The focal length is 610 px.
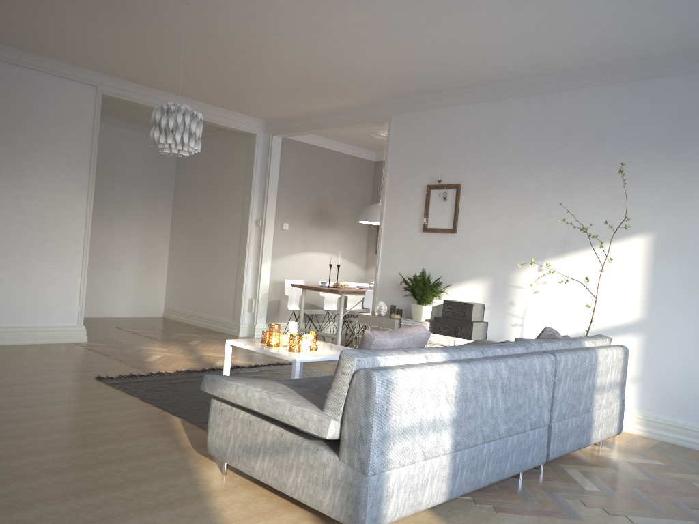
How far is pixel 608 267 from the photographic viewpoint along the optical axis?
4.72 meters

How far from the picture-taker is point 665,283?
14.5 ft

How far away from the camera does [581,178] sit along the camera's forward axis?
4908 millimetres

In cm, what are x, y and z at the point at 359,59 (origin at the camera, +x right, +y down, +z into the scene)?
(8, -178, 506)

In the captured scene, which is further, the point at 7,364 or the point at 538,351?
the point at 7,364

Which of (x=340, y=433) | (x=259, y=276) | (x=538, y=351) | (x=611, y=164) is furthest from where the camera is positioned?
(x=259, y=276)

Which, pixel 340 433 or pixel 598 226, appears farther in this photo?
pixel 598 226

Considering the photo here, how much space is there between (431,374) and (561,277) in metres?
2.91

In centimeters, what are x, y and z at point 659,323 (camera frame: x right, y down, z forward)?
(227, 38, 445)

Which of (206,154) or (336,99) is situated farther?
(206,154)

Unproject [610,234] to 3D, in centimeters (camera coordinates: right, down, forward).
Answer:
(204, -29, 472)

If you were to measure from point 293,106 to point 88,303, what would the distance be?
13.3 ft

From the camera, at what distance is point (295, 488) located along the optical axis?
249 centimetres

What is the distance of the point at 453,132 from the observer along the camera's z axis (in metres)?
5.80

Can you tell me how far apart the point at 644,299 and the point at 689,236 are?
1.79ft

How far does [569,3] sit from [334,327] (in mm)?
6025

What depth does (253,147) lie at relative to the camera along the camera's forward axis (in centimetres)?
779

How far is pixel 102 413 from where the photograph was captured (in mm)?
3801

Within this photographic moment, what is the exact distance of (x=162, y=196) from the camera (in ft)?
29.6

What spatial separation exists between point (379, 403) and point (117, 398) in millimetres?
2632

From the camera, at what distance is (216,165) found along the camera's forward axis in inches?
330

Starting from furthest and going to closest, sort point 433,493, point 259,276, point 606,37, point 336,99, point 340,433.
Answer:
point 259,276, point 336,99, point 606,37, point 433,493, point 340,433

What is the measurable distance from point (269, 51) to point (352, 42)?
79 centimetres
